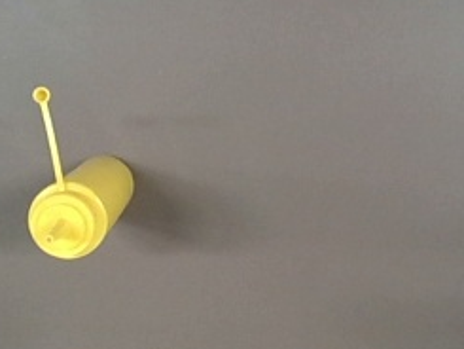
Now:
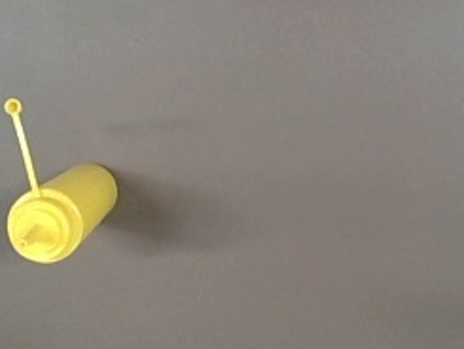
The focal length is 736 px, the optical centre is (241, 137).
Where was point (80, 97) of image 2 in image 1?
[101, 87]
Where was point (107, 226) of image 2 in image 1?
[122, 221]
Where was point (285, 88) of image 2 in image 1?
[312, 90]
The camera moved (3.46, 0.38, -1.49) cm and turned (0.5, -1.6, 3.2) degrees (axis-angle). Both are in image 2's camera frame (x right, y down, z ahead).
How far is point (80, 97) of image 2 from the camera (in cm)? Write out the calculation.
Match in image 1: (101, 87)
Lens distortion: small
Corrected for the turn = (101, 87) rotated by (-0.5, 1.6, -3.2) degrees = (120, 101)
Parallax in x = 120 − 80 = 40 px
Pixels from centre = 120 − 241 = -121 px
Depth = (focal length × move right − pixels from centre × move ahead) ÷ parallax = (736 × 3.46 − (-121) × (-1.49)) ÷ 40 = (2546.56 − 180.29) ÷ 40 = 2366.27 ÷ 40 = 59.2 cm
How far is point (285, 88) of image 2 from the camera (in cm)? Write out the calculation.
Match in image 1: (312, 90)
Lens distortion: small
Corrected for the turn = (312, 90) rotated by (-0.5, 1.6, -3.2) degrees = (330, 92)
Parallax in x = 330 − 285 = 45 px
Pixels from centre = 330 − 241 = 89 px
Depth = (focal length × move right − pixels from centre × move ahead) ÷ parallax = (736 × 3.46 − 89 × (-1.49)) ÷ 45 = (2546.56 − (-132.61)) ÷ 45 = 2679.17 ÷ 45 = 59.5 cm
